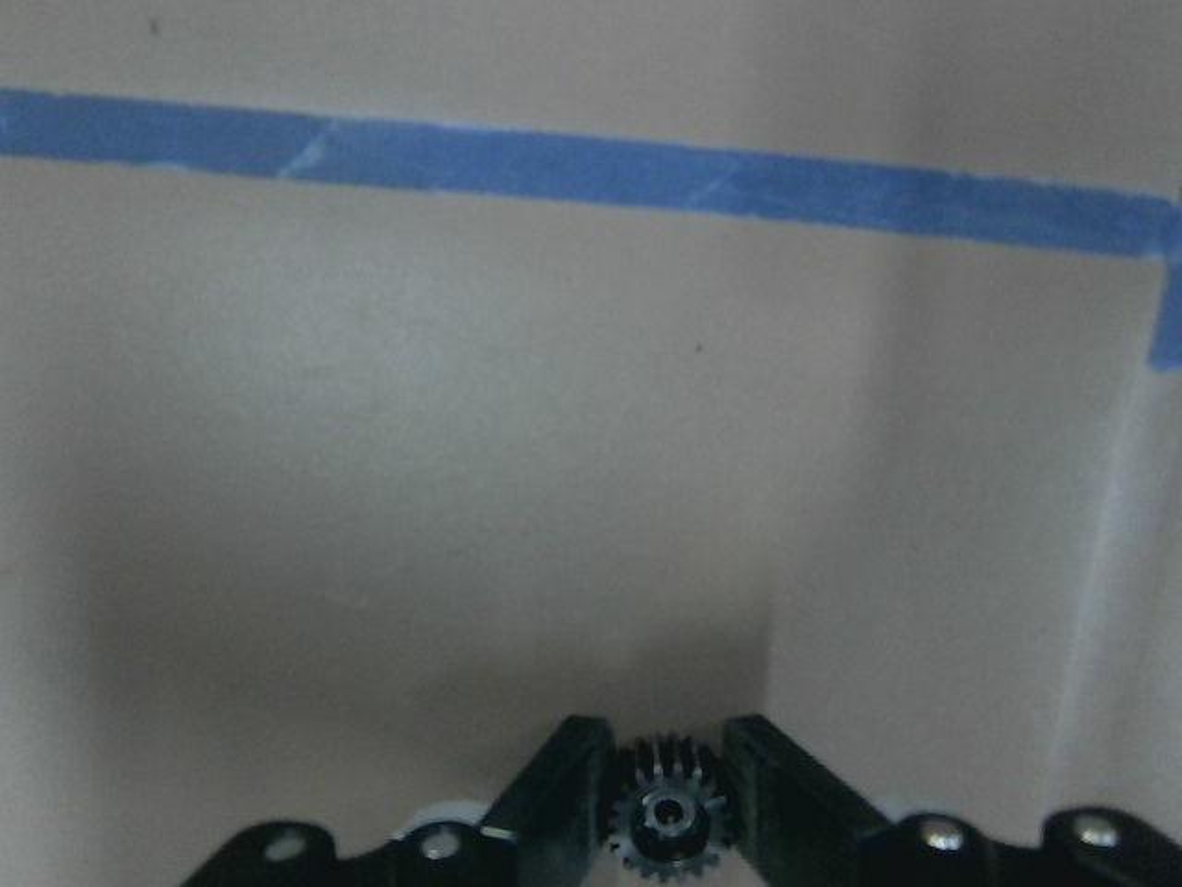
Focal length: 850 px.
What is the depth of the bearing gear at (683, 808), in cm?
14.3
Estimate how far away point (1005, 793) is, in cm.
16.5
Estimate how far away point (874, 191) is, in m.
0.14
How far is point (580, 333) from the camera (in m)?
0.15
